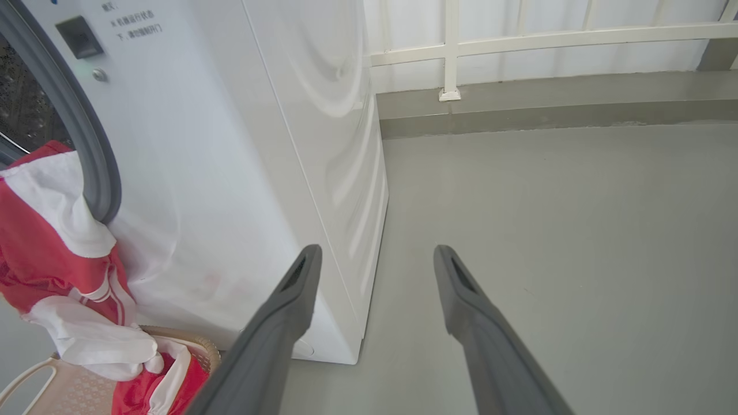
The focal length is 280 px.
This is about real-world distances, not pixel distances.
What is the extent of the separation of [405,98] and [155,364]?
0.982 metres

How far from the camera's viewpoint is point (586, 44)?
0.844m

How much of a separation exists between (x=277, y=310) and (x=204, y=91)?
0.147 meters

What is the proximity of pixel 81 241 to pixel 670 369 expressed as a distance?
0.733 metres

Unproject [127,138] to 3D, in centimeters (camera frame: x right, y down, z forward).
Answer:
(-19.1, -5.4, 21.7)

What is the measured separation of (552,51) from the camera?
95.3 cm

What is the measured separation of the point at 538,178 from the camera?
27.83 inches

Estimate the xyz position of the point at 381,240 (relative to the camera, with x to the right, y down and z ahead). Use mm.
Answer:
(30, 76, 636)

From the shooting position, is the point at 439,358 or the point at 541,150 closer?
the point at 439,358

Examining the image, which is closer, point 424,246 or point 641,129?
point 424,246

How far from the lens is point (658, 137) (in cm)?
74.4

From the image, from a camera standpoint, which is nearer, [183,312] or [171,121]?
[171,121]

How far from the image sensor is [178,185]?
215 mm

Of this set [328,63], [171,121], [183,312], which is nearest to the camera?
[171,121]

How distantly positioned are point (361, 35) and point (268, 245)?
0.398 metres

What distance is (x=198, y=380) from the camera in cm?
36.8

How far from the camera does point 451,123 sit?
912 mm

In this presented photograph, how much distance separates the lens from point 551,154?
30.31 inches

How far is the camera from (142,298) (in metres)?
0.364

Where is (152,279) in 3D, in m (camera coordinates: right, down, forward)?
(-0.253, 0.086, 0.324)

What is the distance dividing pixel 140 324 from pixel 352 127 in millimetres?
444

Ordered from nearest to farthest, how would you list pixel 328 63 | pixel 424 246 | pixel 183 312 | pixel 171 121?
pixel 171 121, pixel 328 63, pixel 183 312, pixel 424 246

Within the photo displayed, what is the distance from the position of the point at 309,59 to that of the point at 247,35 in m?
0.097
